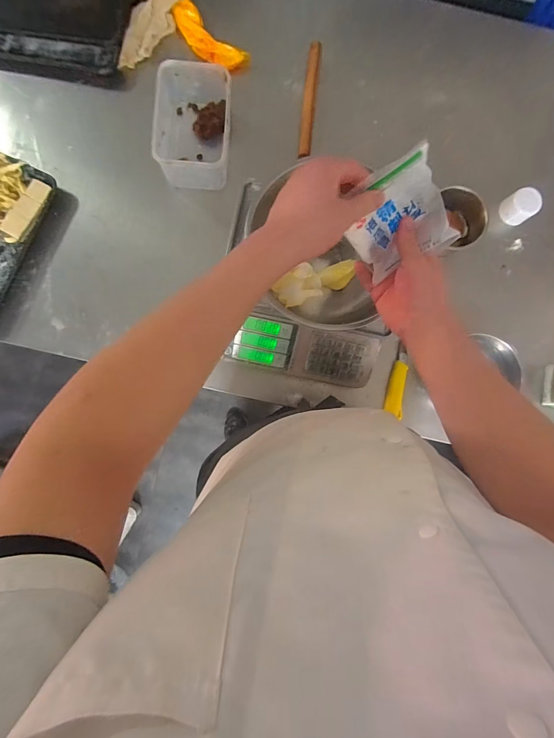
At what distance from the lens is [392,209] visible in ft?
1.406

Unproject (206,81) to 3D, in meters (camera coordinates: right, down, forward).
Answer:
(-0.143, -0.583, 0.705)

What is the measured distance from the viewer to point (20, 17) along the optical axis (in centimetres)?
77.5

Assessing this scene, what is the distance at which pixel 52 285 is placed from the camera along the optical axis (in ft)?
2.505

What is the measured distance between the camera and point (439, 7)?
67.8 centimetres

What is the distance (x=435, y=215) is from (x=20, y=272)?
0.825 meters

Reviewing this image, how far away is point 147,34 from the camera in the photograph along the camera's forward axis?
2.474ft

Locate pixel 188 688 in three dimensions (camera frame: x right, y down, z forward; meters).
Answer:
(-0.036, 0.131, 0.142)

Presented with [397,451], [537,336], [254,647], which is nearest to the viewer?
[254,647]

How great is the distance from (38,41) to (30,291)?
561 millimetres

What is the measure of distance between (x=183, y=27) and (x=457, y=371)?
93.1 centimetres

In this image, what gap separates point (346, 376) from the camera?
72.3 cm

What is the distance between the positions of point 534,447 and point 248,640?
329 mm

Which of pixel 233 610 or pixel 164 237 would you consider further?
pixel 164 237

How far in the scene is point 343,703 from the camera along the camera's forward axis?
148 mm

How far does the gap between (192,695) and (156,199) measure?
0.852m

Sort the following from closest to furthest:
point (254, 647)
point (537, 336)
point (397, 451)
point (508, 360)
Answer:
point (254, 647) < point (397, 451) < point (508, 360) < point (537, 336)

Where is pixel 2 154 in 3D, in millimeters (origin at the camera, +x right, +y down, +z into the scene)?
(-582, -455, 737)

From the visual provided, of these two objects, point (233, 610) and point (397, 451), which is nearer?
point (233, 610)

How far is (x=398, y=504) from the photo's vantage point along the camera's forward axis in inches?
9.82

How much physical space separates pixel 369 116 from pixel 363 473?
87.4cm

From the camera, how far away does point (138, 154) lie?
0.780 m

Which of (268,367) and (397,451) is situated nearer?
(397,451)
